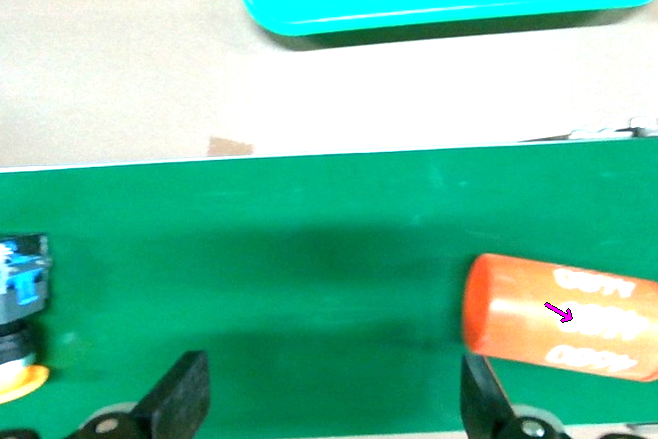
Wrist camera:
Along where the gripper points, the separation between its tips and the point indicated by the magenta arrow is 1.0 inches.
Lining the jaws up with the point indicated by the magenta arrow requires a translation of 3.8 inches to the right and 0.3 inches up.
